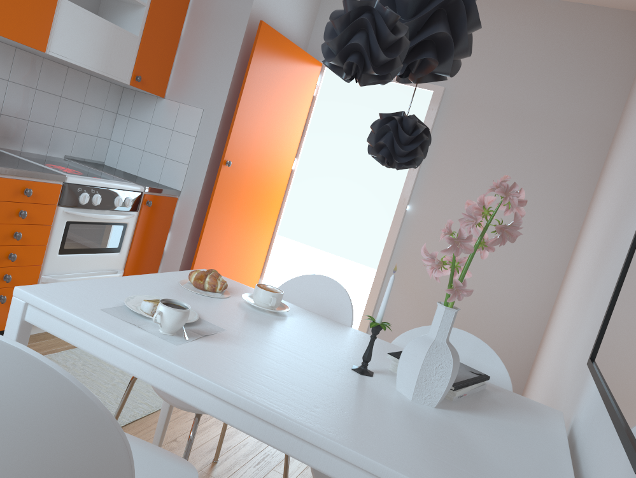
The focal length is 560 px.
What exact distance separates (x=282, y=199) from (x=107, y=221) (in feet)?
5.03

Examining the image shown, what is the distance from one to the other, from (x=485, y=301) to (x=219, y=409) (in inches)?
121

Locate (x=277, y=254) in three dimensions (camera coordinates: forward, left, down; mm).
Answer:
(14815, 1074, 410)

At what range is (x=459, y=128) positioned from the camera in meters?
3.95

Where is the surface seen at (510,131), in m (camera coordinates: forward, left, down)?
(3.83, -1.30, -0.72)

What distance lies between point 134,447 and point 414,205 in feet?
9.87

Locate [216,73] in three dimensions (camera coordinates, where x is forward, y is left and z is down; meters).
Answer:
(3.58, 0.65, -1.06)

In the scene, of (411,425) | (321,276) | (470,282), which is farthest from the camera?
(470,282)

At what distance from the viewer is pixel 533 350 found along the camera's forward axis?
12.4 ft

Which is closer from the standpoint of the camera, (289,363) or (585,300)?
(289,363)

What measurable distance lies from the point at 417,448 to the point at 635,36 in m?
3.47

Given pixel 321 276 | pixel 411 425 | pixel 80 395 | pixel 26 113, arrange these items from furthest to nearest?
pixel 26 113 > pixel 321 276 > pixel 411 425 > pixel 80 395

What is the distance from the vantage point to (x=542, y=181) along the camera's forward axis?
3.76 meters

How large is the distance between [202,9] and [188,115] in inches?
27.0

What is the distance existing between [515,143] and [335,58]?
3.05m

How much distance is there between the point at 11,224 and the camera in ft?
8.34

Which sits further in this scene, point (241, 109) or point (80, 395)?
point (241, 109)

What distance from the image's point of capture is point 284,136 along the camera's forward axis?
4.09 meters

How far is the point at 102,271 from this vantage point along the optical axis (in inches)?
126

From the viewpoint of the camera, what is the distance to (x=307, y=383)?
4.17 feet

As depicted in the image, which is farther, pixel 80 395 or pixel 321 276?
pixel 321 276

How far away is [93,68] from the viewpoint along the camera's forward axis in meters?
3.11

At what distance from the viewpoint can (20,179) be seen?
2522mm
